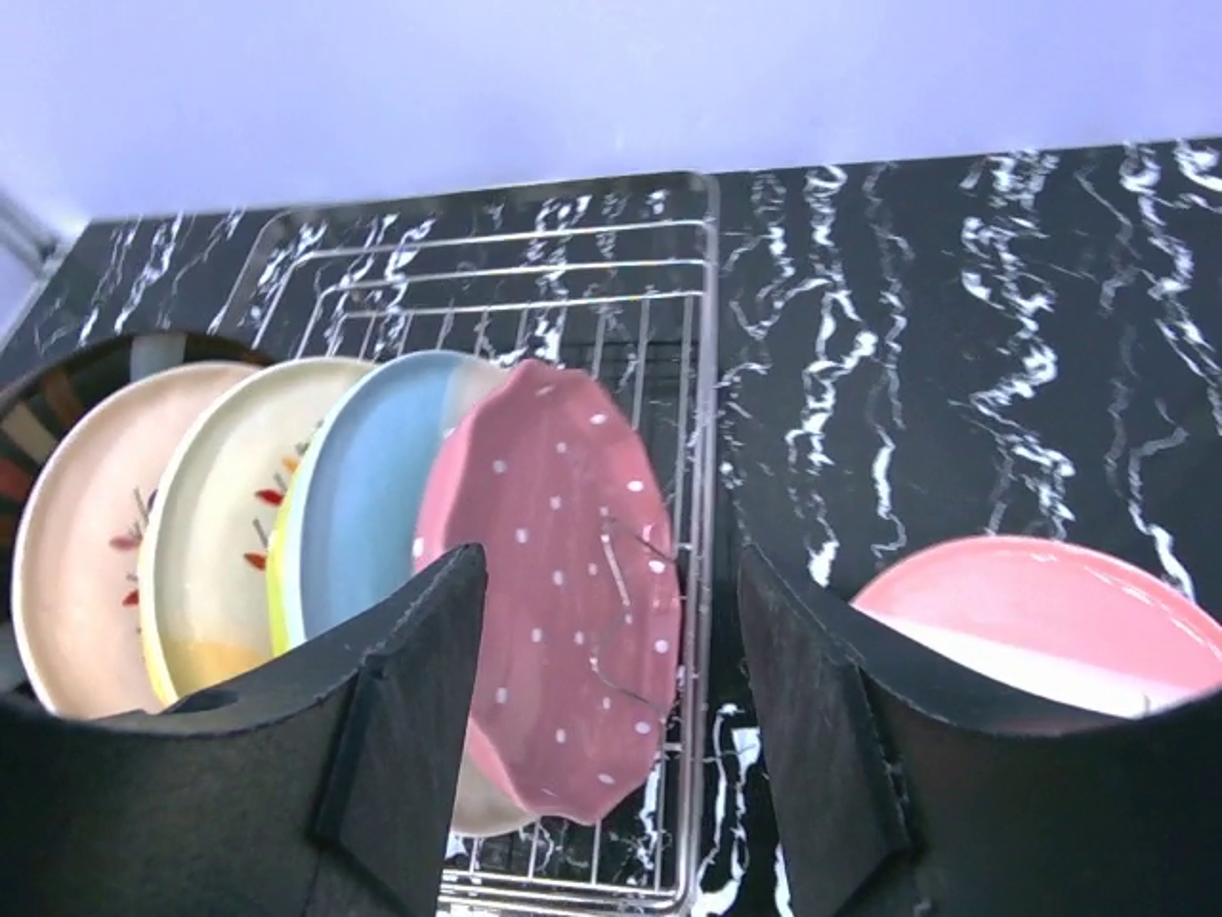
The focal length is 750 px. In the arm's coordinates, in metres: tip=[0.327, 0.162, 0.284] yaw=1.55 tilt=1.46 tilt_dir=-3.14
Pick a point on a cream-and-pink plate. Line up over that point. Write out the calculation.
Cream-and-pink plate: at (96, 491)
Spot straight below the gripper: (731, 801)
Offset right in the picture ≈ -0.235 m
Offset up in the picture ≈ 0.096 m
Picture right, in the arm's axes = (cos(yaw), sin(yaw)) = (cos(1.55), sin(1.55)) = (0.021, 1.000)
Picture up, in the arm's axes = (-sin(yaw), cos(yaw)) = (-1.000, 0.021)
Move = offset right × picture right + offset up × picture up = -0.235 × (0.021, 1.000) + 0.096 × (-1.000, 0.021) = (-0.101, -0.233) m
New position = tip + move = (0.327, 0.162) + (-0.101, -0.233) = (0.226, -0.071) m
Distance to move = √((-0.101)² + (-0.233)²) = 0.254 m
Lined up before the move (within 0.02 m)? 0.254 ≥ 0.02, so no
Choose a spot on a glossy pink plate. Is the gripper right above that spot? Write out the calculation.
Glossy pink plate: at (1054, 619)
Spot straight below the gripper: (731, 801)
Offset right in the picture ≈ 0.172 m
Offset up in the picture ≈ 0.078 m
Picture right, in the arm's axes = (cos(yaw), sin(yaw)) = (cos(1.55), sin(1.55)) = (0.021, 1.000)
Picture up, in the arm's axes = (-sin(yaw), cos(yaw)) = (-1.000, 0.021)
Move = offset right × picture right + offset up × picture up = 0.172 × (0.021, 1.000) + 0.078 × (-1.000, 0.021) = (-0.074, 0.174) m
New position = tip + move = (0.327, 0.162) + (-0.074, 0.174) = (0.253, 0.336) m
Distance to move = √((-0.074)² + 0.174²) = 0.189 m
Lined up (within 0.02 m)? 0.189 ≥ 0.02, so no
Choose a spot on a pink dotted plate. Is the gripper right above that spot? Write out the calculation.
Pink dotted plate: at (541, 478)
Spot straight below the gripper: (731, 801)
Offset right in the picture ≈ -0.062 m
Offset up in the picture ≈ 0.116 m
Picture right, in the arm's axes = (cos(yaw), sin(yaw)) = (cos(1.55), sin(1.55)) = (0.021, 1.000)
Picture up, in the arm's axes = (-sin(yaw), cos(yaw)) = (-1.000, 0.021)
Move = offset right × picture right + offset up × picture up = -0.062 × (0.021, 1.000) + 0.116 × (-1.000, 0.021) = (-0.117, -0.060) m
New position = tip + move = (0.327, 0.162) + (-0.117, -0.060) = (0.210, 0.102) m
Distance to move = √((-0.117)² + (-0.060)²) = 0.131 m
Lined up (within 0.02 m)? 0.131 ≥ 0.02, so no
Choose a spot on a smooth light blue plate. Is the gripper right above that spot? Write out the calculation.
Smooth light blue plate: at (363, 476)
Spot straight below the gripper: (731, 801)
Offset right in the picture ≈ -0.116 m
Offset up in the picture ≈ 0.091 m
Picture right, in the arm's axes = (cos(yaw), sin(yaw)) = (cos(1.55), sin(1.55)) = (0.021, 1.000)
Picture up, in the arm's axes = (-sin(yaw), cos(yaw)) = (-1.000, 0.021)
Move = offset right × picture right + offset up × picture up = -0.116 × (0.021, 1.000) + 0.091 × (-1.000, 0.021) = (-0.093, -0.114) m
New position = tip + move = (0.327, 0.162) + (-0.093, -0.114) = (0.234, 0.048) m
Distance to move = √((-0.093)² + (-0.114)²) = 0.147 m
Lined up (within 0.02 m)? 0.147 ≥ 0.02, so no
